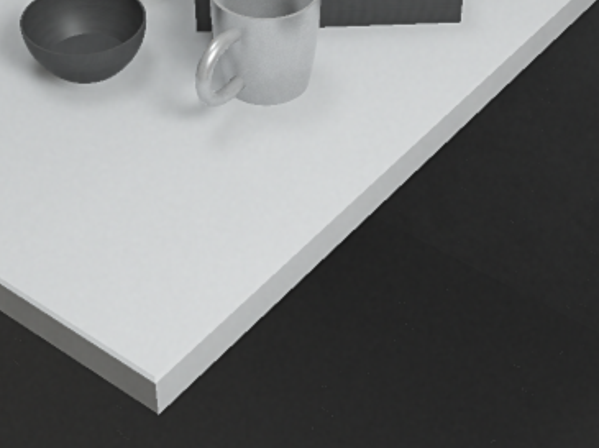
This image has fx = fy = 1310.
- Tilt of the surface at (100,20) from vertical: 33°
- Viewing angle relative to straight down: 46°
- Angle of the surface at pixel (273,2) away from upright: 4°
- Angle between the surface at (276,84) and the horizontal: 82°
